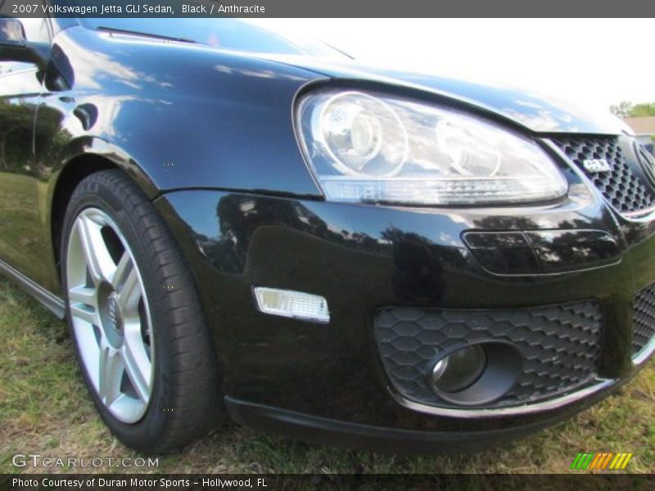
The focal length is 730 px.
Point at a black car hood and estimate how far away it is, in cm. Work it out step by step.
Position in the image: (479, 96)
Opposite edges: (268, 57), (629, 131)
Size in pixels = sqrt((629 - 268)^2 + (131 - 57)^2) = 369 px
Actual size ≈ 73.8 cm
Distance from the camera = focal length * actual size / size in pixels = 730 * 73.8 / 369 = 146.0 cm
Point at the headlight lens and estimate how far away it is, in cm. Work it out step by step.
Position in the image: (417, 155)
Opposite edges: (300, 132), (565, 182)
Size in pixels = sqrt((565 - 300)^2 + (182 - 132)^2) = 270 px
Actual size ≈ 48.3 cm
Distance from the camera = focal length * actual size / size in pixels = 730 * 48.3 / 270 = 130.6 cm
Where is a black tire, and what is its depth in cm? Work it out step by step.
Position in the image: (168, 317)
Opposite edges: (116, 169), (187, 442)
Size in pixels = sqrt((187 - 116)^2 + (442 - 169)^2) = 282 px
Actual size ≈ 55.0 cm
Distance from the camera = focal length * actual size / size in pixels = 730 * 55.0 / 282 = 142.4 cm
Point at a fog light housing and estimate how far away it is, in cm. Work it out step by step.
Position in the image: (476, 372)
Opposite edges: (428, 385), (522, 361)
Size in pixels = sqrt((522 - 428)^2 + (385 - 361)^2) = 97 px
Actual size ≈ 17.7 cm
Distance from the camera = focal length * actual size / size in pixels = 730 * 17.7 / 97 = 133.2 cm
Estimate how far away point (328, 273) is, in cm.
126.4
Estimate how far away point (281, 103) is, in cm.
132.4
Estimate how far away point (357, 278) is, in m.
1.254
